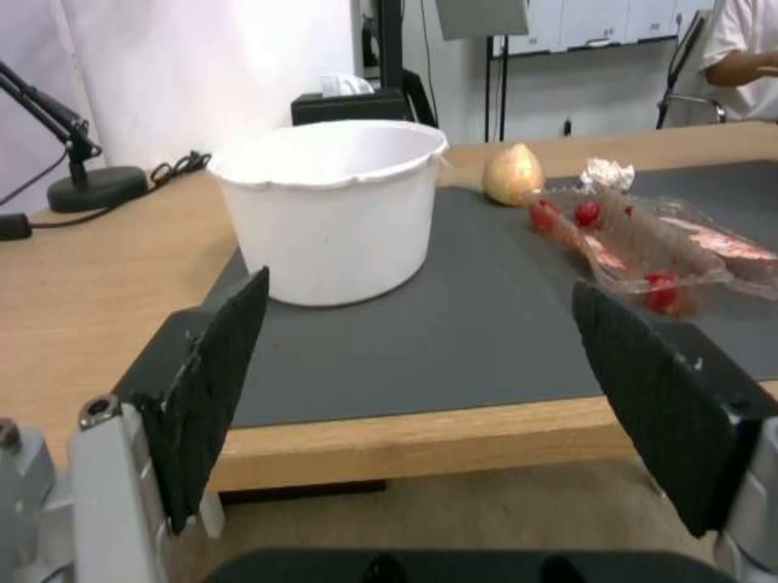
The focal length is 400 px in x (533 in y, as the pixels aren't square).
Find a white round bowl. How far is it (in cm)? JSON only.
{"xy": [331, 199], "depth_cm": 29.5}
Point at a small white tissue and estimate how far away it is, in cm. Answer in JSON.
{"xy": [622, 176], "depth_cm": 51.9}
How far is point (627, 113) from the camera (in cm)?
306.6
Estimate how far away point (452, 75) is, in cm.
296.2
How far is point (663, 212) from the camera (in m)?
0.447
